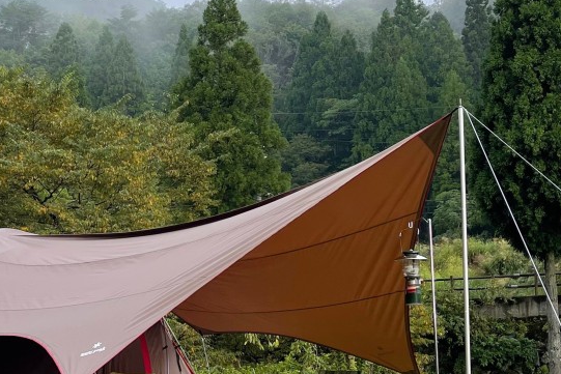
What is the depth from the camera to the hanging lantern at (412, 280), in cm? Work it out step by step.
Edge pixels: (413, 249), (410, 305)
Physical size across the view ≈ 36.9 cm
Apparent size = √((413 - 410)² + (305 - 249)²) = 56 px
Focal length ≈ 970 px
Distance from the camera = focal length · physical size / apparent size = 970 · 36.9 / 56 = 639.2 cm
